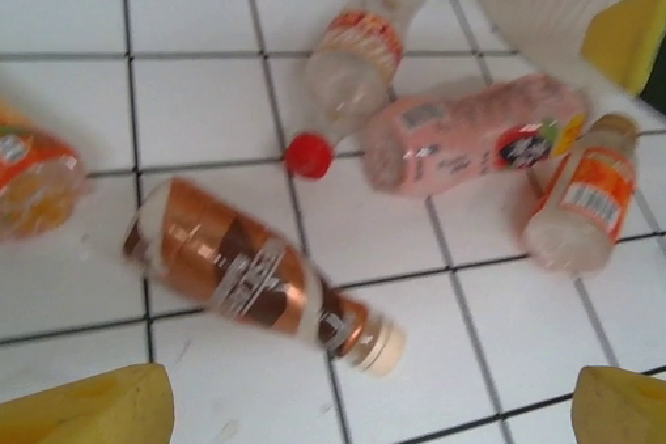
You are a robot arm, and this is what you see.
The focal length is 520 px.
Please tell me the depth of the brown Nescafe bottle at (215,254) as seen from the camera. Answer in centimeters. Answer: 26.6 centimetres.
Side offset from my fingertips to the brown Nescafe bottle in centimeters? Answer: Left 8.0 centimetres.
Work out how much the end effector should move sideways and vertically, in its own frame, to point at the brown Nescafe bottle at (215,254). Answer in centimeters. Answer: Left 8.0 centimetres, down 7.0 centimetres.
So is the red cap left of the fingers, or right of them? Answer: Left.
